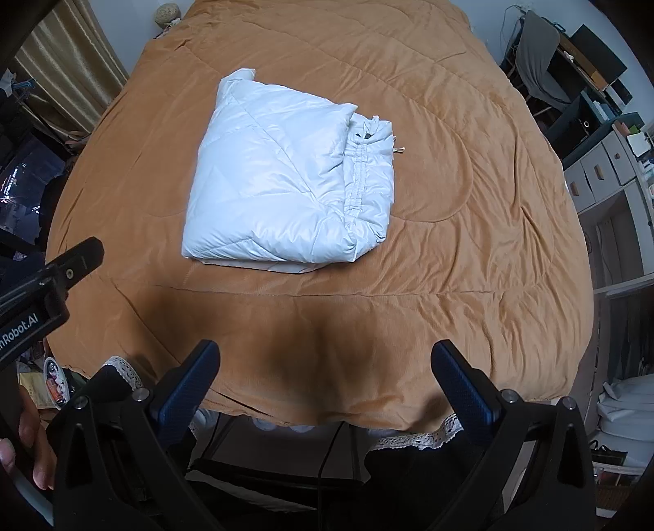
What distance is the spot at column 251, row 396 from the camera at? 13.4 in
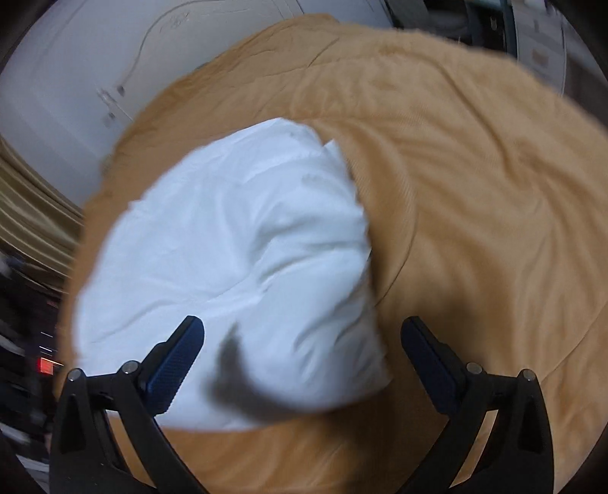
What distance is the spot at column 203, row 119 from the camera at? 23.6 in
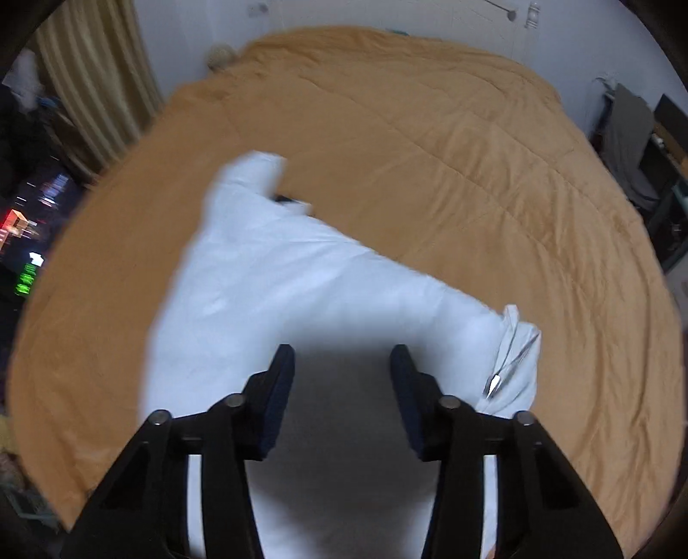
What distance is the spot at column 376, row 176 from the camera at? 16.0 in
